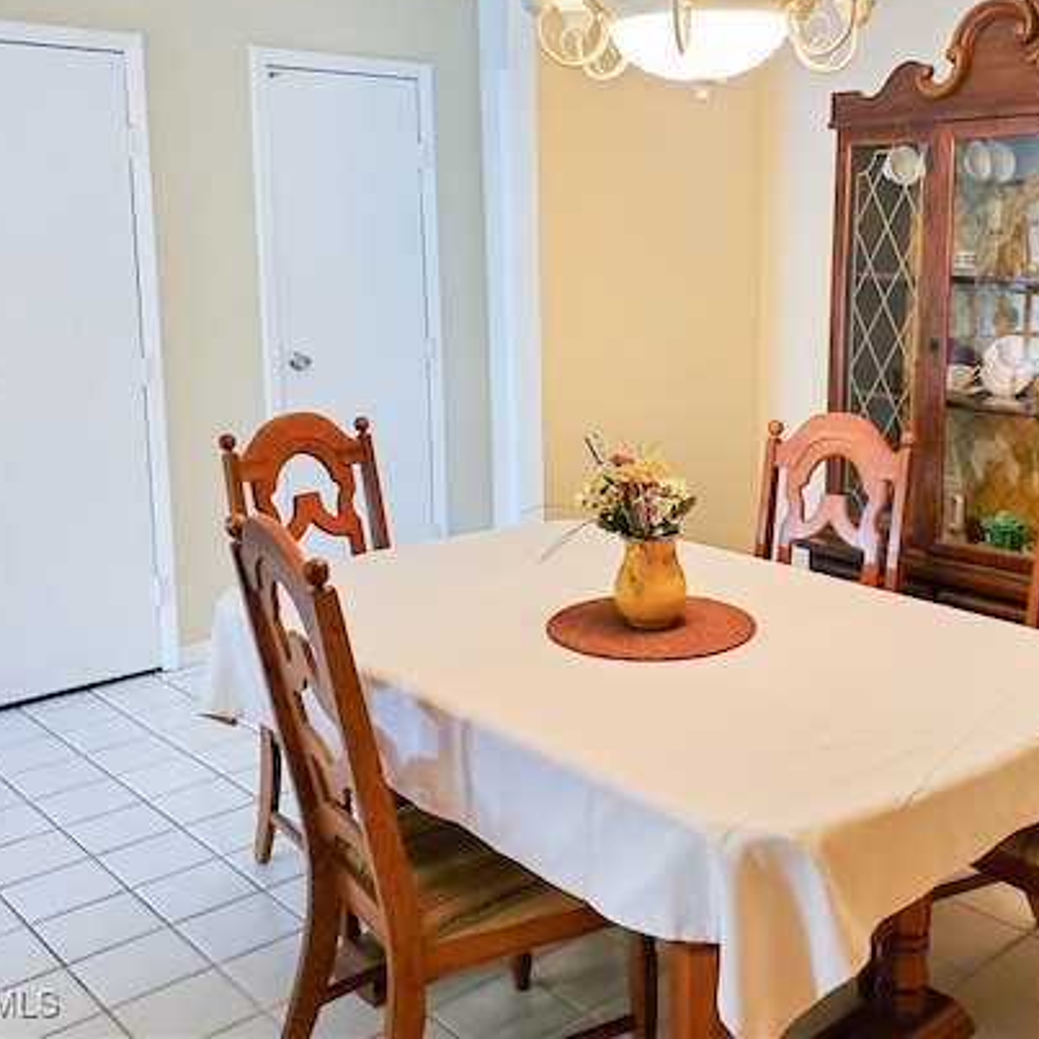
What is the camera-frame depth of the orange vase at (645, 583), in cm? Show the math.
Edge pixels: (651, 539), (651, 630)
Real size parallel to the image plane ≈ 16.2 cm
Size in the image = 630 - 539 = 91 px
Focal length ≈ 1220 px
Depth = focal length * real size / size in the image = 1220 * 16.2 / 91 = 217.2 cm
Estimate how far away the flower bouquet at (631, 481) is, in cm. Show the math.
Edge pixels: (581, 496), (696, 496)
Real size parallel to the image plane ≈ 20.3 cm
Size in the image = 696 - 581 = 115 px
Depth = focal length * real size / size in the image = 1220 * 20.3 / 115 = 215.4 cm
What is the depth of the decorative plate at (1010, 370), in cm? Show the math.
Edge pixels: (1009, 333), (1009, 399)
Real size parallel to the image plane ≈ 16.3 cm
Size in the image = 399 - 333 = 66 px
Depth = focal length * real size / size in the image = 1220 * 16.3 / 66 = 301.3 cm
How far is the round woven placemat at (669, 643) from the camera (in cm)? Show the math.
Edge pixels: (546, 629), (756, 629)
Real size parallel to the image plane ≈ 37.6 cm
Size in the image = 756 - 546 = 210 px
Depth = focal length * real size / size in the image = 1220 * 37.6 / 210 = 218.4 cm
